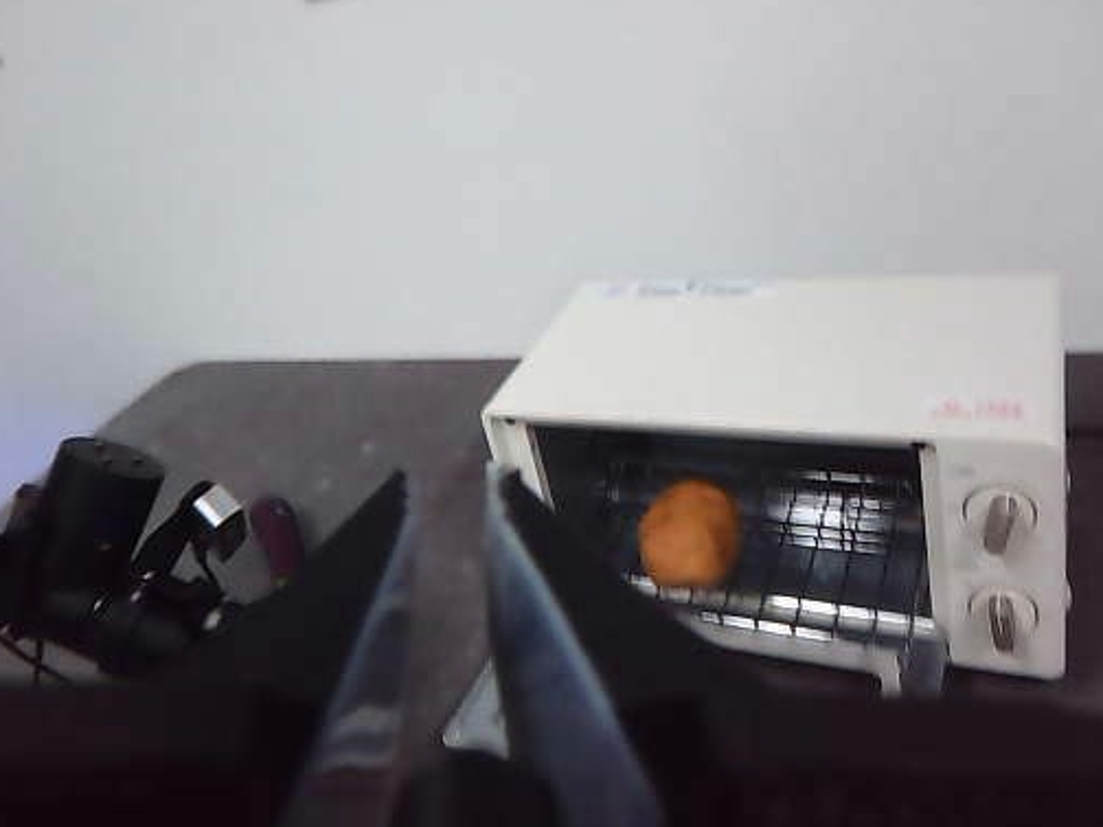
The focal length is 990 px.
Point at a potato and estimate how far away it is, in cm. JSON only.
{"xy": [691, 531], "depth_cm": 67.8}
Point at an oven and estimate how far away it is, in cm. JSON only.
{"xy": [797, 354], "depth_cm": 67.7}
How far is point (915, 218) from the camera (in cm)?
95.0
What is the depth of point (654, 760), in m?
0.066
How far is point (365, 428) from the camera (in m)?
1.130
